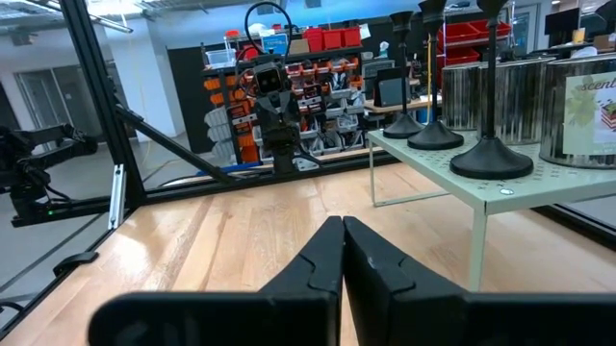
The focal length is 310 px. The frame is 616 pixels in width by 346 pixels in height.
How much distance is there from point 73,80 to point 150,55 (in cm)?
102.3

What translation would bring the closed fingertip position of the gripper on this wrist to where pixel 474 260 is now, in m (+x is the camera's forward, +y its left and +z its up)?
(0.150, -0.125, -0.054)

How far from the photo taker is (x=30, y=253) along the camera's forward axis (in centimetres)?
254.0

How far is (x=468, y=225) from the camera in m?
0.467

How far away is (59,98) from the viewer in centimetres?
412.9

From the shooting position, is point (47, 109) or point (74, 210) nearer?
point (74, 210)

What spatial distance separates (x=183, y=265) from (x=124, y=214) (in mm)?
331

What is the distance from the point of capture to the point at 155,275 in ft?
1.494

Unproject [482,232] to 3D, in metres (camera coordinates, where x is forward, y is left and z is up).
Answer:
(0.245, -0.134, -0.045)

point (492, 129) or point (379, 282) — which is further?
point (492, 129)

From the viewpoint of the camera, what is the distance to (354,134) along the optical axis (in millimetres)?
2596

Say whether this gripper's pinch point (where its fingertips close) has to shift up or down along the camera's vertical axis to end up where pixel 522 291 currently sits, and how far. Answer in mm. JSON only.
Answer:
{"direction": "down", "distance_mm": 106}

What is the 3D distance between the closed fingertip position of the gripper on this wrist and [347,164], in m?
0.676

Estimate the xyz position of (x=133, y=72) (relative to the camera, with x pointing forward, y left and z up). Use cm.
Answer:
(423.1, 244.3, 139.2)

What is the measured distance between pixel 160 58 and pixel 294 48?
297.5 centimetres

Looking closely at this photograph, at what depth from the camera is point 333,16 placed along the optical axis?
3.785 metres

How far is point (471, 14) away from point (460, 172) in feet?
13.767

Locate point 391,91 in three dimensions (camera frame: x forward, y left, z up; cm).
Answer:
(213.7, -53.8, 56.6)

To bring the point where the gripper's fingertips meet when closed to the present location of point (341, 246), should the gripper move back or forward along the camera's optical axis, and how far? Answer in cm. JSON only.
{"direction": "back", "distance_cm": 2.8}

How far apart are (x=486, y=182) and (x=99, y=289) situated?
51.1 cm

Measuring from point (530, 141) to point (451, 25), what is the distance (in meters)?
3.724

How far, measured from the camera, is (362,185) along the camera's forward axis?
2.222 ft

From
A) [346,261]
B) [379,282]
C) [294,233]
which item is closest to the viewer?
[379,282]

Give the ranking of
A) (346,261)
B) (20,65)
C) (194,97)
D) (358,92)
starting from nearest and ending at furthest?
(346,261)
(358,92)
(194,97)
(20,65)

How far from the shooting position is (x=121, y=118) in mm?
682

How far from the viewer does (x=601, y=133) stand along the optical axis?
0.254 metres

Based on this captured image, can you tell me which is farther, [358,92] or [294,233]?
[358,92]
